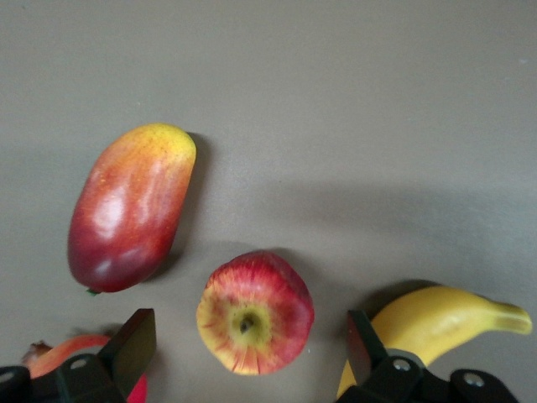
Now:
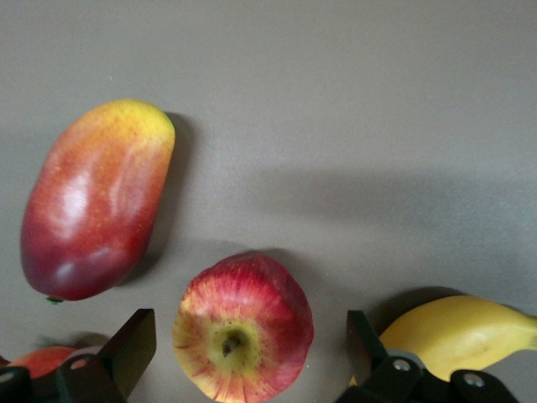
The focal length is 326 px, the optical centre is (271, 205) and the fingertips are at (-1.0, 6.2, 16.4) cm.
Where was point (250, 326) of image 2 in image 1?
[262, 308]
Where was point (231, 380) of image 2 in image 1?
[247, 353]
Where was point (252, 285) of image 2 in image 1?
[263, 274]
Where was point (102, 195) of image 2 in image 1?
[139, 202]
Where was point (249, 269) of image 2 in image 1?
[261, 263]
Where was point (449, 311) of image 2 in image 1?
[428, 299]
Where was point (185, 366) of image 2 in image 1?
[209, 342]
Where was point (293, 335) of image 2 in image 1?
[297, 315]
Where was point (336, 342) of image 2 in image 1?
[333, 329]
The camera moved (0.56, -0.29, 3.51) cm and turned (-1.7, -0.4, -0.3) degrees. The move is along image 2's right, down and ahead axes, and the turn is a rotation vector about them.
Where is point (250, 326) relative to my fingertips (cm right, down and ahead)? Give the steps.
Match in image 1: (262, 308)
Lens distortion: small
With the camera's turn undone = (262, 308) rotated by (1.7, 0.4, 0.3) degrees = (264, 297)
Shift in y = 297 - 326 = -29 px
Pixels from centre = 297 - 205 = 92 px
Depth = (focal length * move down - pixels from centre * move ahead) / shift = (326 * (-0.29) - 92 * 3.51) / (-29) = (-94.54 - 322.92) / (-29) = -417.46 / (-29) = 14.4 cm
Right of the camera = (x - centre x) * depth / focal length = (250 - 271) * 14.4 / 326 = -0.9 cm
Down from the camera = (y - centre y) * depth / focal length = (326 - 205) * 14.4 / 326 = 5.3 cm
Offset = (right, down, depth) - fingertips = (-0.9, 5.3, 14.4) - (-1.0, 6.2, 16.4) = (0.1, -0.9, -2.0) cm
Between the fingers? maybe
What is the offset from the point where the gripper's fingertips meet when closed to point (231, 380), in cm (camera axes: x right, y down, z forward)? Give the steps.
Match in image 1: (247, 353)
Lens distortion: small
With the camera's turn undone = (247, 353) rotated by (1.7, 0.4, 0.3) degrees = (249, 341)
Shift in y = 341 - 380 = -39 px
Pixels from centre = 341 - 205 = 136 px
Depth = (focal length * move down - pixels from centre * move ahead) / shift = (326 * (-0.29) - 136 * 3.51) / (-39) = (-94.54 - 477.36) / (-39) = -571.9 / (-39) = 14.7 cm
Right of the camera = (x - centre x) * depth / focal length = (231 - 271) * 14.7 / 326 = -1.8 cm
Down from the camera = (y - centre y) * depth / focal length = (380 - 205) * 14.7 / 326 = 7.9 cm
Offset = (right, down, depth) - fingertips = (-1.8, 7.9, 14.7) - (-1.0, 6.2, 16.4) = (-0.8, 1.7, -1.7) cm
Between the fingers? maybe
